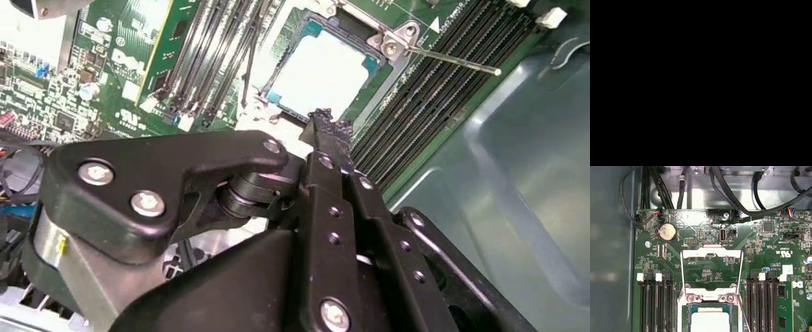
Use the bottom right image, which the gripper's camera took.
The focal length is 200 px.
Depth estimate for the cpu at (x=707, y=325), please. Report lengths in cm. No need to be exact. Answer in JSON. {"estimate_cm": 21}
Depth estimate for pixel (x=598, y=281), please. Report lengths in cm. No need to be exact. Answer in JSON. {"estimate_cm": 16}
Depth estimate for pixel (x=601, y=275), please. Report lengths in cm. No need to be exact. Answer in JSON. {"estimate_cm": 16}
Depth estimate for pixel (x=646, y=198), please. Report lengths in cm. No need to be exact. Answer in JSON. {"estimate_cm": 26}
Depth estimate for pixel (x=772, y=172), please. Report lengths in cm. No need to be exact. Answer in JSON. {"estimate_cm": 27}
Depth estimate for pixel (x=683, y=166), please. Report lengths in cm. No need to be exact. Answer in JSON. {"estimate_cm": 27}
